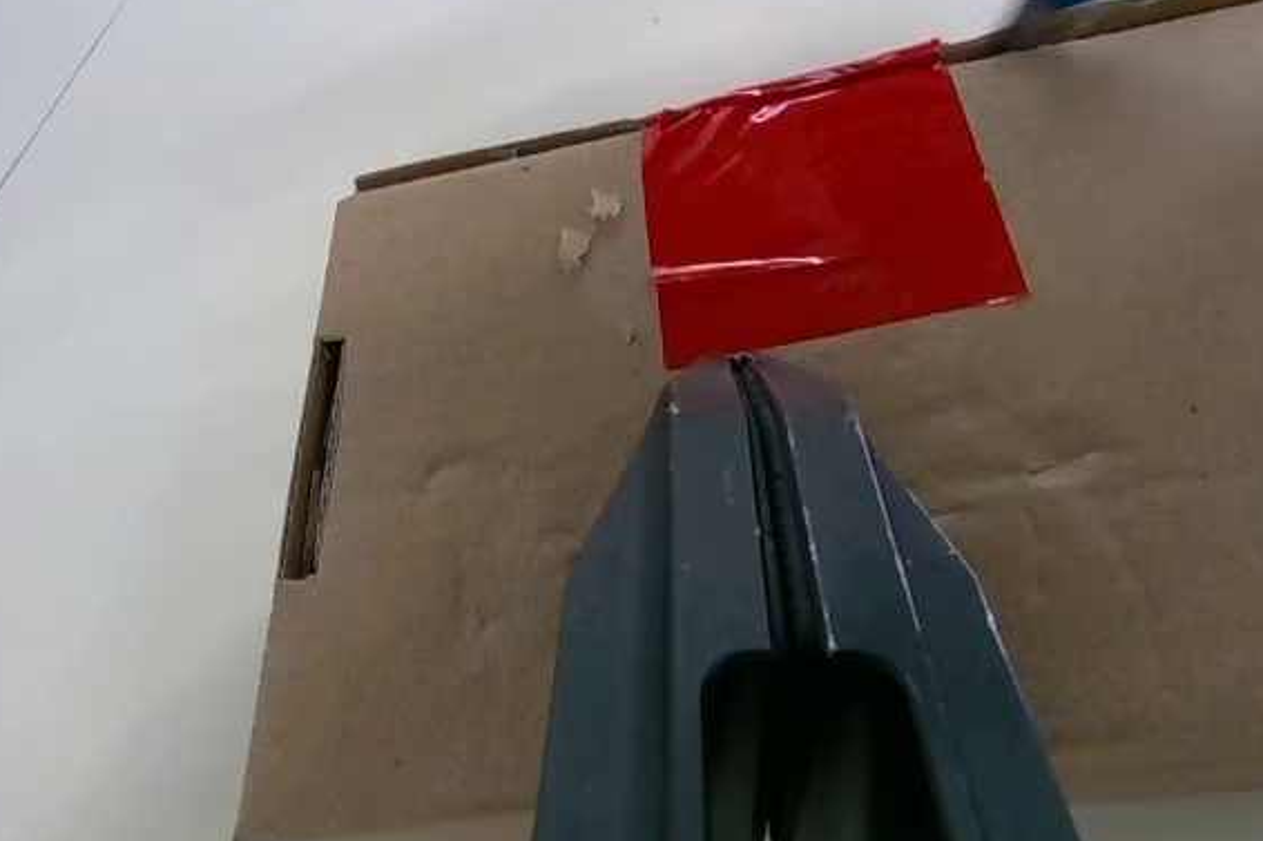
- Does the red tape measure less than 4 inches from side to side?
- yep
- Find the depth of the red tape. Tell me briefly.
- Looks like 4.7 inches.
